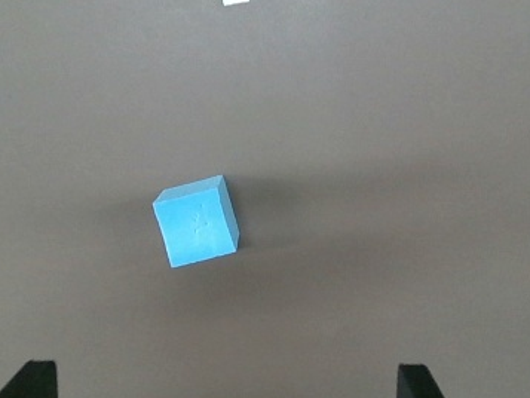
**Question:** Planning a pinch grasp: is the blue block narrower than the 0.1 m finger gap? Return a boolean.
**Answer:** True

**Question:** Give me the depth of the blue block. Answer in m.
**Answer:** Approximately 0.514 m.

